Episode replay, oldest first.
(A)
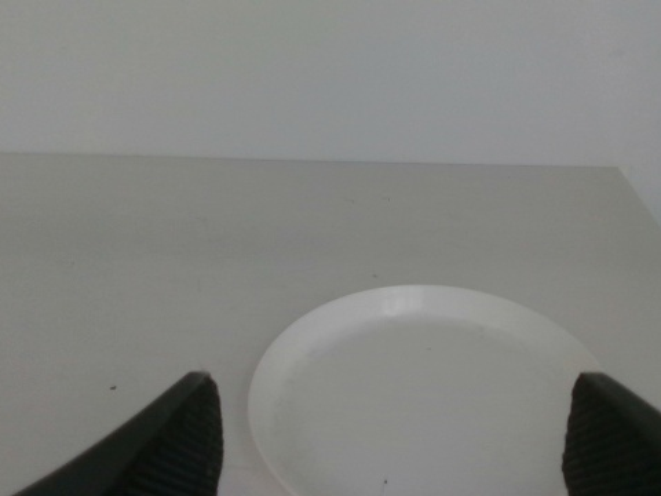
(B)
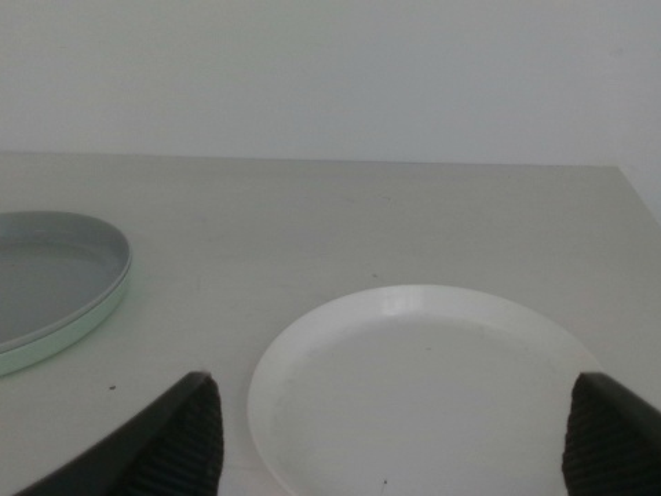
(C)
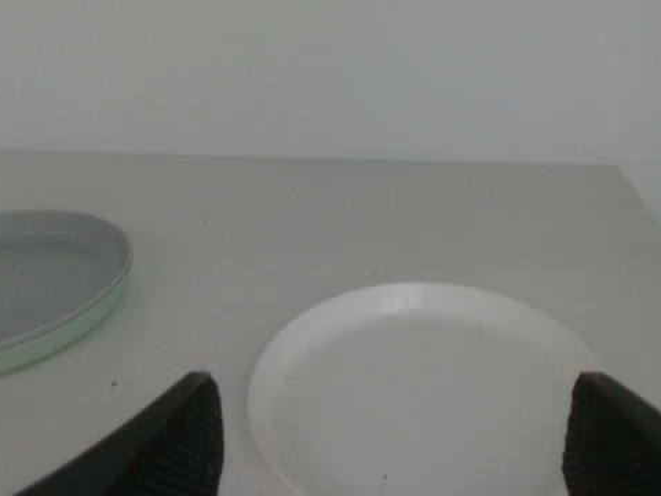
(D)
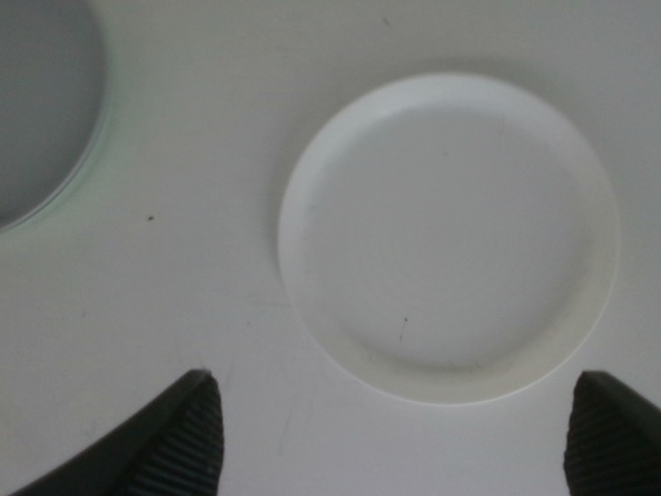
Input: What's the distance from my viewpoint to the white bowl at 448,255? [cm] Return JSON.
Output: {"answer_cm": 35.0}
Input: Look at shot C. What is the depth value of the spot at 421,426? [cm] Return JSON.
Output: {"answer_cm": 31.6}
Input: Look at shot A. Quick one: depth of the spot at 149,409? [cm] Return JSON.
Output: {"answer_cm": 9.9}
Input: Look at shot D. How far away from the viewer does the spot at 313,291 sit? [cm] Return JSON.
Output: {"answer_cm": 35.3}
